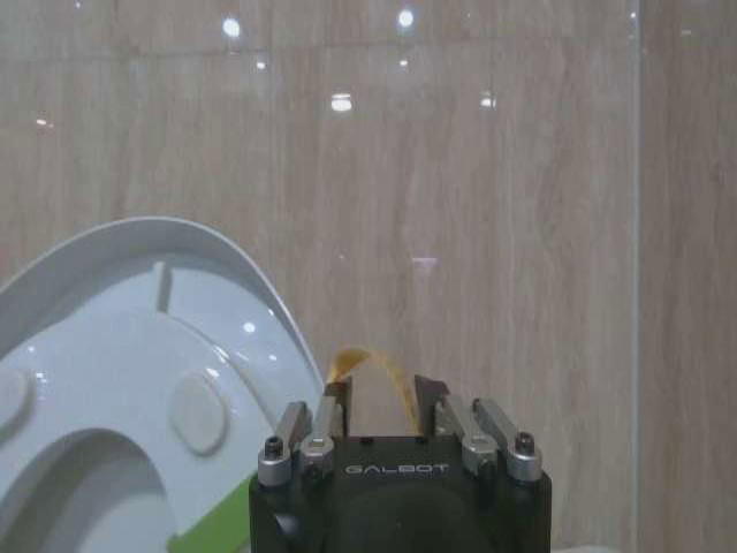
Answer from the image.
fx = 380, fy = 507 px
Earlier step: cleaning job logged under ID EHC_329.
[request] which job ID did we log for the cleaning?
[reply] EHC_329
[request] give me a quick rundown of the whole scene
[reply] A black gripper with silver finger links is at the bottom of the view, with a curved yellowish strip between its fingertips. A raised white toilet seat and lid are on the left, with a bit of something green below. Behind them is a shiny beige wall with a wood-like grain and light reflections.
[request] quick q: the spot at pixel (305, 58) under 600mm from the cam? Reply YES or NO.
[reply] YES.
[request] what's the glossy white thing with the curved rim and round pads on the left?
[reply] It's a toilet seat and lid in the raised position.
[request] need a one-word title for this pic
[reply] Restroom
